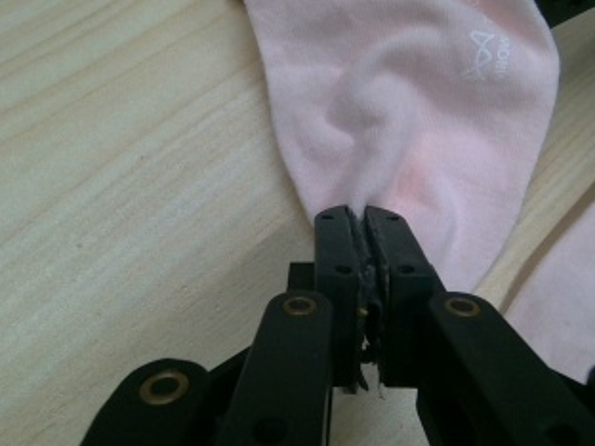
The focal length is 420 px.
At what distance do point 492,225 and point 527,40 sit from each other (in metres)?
0.047

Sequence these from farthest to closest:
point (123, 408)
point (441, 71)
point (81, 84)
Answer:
point (81, 84) > point (441, 71) > point (123, 408)

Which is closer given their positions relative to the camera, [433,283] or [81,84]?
[433,283]

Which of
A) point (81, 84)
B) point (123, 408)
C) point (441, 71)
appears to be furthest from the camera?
point (81, 84)

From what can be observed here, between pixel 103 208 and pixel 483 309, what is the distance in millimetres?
99

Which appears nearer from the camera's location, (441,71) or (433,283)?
(433,283)

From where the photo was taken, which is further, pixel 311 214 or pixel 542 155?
pixel 542 155

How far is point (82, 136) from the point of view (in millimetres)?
121

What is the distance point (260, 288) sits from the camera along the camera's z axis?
0.112 metres

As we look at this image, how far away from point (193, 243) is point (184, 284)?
1.2cm

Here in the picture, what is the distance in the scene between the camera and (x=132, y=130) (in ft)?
0.401

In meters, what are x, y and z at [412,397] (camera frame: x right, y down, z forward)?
(0.030, 0.046, 0.106)

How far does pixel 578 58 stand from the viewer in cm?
13.7

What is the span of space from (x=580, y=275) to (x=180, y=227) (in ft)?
0.383

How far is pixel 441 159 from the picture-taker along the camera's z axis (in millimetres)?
105

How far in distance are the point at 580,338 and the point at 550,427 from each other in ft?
0.276

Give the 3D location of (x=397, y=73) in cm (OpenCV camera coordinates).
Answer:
(2.6, -3.9, 10.5)

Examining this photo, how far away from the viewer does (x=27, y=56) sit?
127mm

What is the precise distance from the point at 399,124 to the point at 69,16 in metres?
0.108

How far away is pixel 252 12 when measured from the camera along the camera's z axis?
0.122m

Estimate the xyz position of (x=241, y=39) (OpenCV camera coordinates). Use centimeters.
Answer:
(-1.8, -5.9, 13.2)

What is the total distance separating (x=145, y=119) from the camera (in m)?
0.124

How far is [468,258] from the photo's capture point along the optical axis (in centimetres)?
9.9
